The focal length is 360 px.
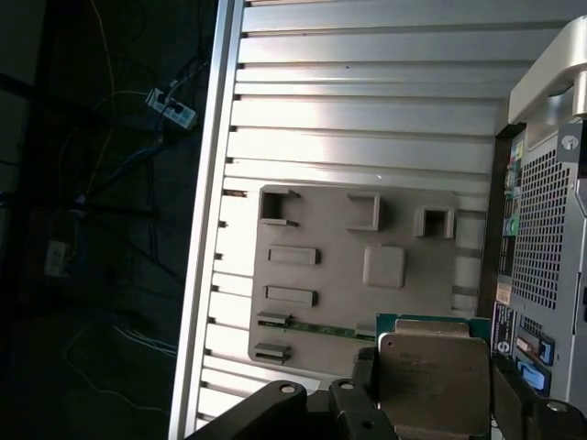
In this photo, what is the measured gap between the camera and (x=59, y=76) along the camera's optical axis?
4.898 ft

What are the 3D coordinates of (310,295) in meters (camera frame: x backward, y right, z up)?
(-0.356, 0.018, -0.067)

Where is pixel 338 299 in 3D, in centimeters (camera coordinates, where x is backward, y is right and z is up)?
(-35.4, 4.5, -7.0)

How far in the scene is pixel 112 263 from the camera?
138.3cm

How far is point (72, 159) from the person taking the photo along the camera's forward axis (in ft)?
4.773

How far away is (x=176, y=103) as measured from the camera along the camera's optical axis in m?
1.365

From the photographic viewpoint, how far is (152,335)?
132.3 centimetres

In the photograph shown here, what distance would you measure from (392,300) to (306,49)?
0.273 m

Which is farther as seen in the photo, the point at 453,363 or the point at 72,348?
the point at 72,348

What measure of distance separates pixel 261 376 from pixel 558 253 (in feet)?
0.945

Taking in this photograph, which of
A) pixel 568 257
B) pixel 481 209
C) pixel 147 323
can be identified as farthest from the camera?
pixel 147 323

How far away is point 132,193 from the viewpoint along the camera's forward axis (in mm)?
1381

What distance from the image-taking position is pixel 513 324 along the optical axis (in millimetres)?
272

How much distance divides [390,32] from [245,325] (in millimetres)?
335

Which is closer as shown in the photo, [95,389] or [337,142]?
[337,142]

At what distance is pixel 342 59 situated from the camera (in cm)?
37.3

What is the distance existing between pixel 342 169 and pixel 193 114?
112.4 cm

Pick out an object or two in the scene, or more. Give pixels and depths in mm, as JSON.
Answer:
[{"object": "dark floor", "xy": [93, 321], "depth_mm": 1388}, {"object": "single cpu", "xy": [431, 371], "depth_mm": 152}, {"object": "power strip", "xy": [175, 109], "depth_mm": 1363}]
